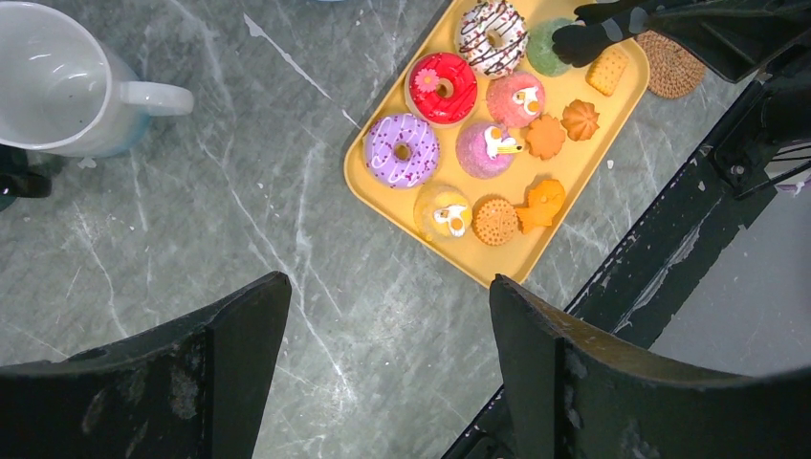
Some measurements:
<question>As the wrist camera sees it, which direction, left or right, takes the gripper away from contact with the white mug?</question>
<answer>right</answer>
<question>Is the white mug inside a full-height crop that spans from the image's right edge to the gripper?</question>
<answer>no</answer>
